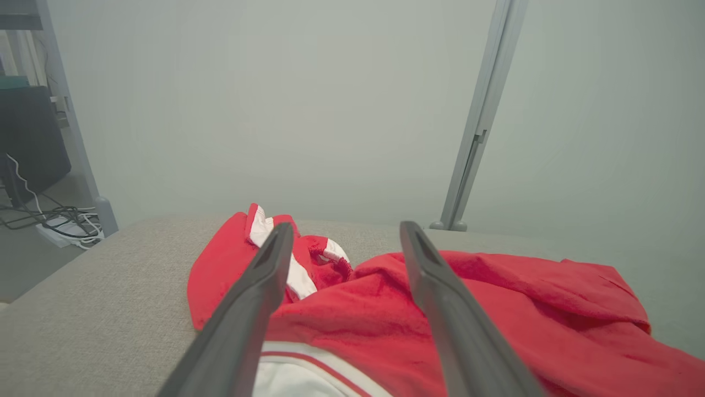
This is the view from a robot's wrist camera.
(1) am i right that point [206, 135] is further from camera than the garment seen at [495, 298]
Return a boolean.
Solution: true
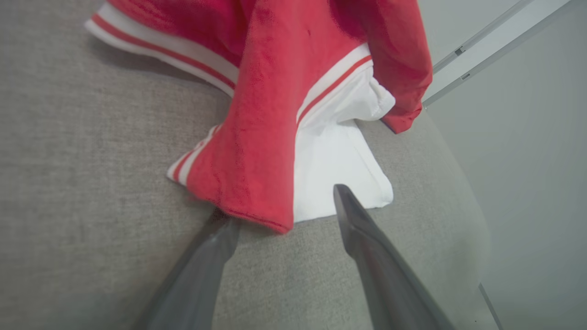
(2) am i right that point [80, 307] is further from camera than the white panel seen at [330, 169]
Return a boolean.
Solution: false
